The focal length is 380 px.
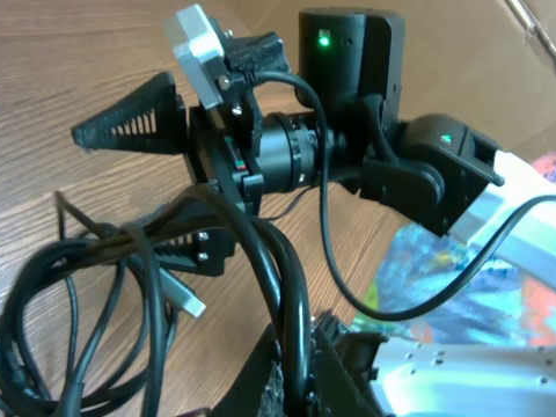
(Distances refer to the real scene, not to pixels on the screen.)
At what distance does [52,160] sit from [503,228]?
47.8cm

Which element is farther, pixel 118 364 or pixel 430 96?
pixel 430 96

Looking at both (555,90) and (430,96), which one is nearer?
(555,90)

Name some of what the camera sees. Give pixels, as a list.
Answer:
- metal plug [191, 302]

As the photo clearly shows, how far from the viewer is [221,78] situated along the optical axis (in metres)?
0.197

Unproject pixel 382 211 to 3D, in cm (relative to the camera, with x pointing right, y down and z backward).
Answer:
(25.3, 0.7, -89.3)

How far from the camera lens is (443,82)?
726mm

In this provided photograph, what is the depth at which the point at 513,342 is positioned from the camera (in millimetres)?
911

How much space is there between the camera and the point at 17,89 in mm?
476

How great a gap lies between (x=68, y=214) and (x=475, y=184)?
1.389 ft

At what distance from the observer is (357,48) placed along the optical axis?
0.240 meters

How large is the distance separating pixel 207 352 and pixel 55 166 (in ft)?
0.952

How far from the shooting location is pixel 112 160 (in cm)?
51.2

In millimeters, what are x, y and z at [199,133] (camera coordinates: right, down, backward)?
(-49, -48, -243)

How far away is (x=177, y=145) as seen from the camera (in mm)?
301

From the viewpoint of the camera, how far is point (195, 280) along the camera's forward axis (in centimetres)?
50.3

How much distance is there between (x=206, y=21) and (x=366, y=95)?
0.370 ft

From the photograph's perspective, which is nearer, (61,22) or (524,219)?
(524,219)
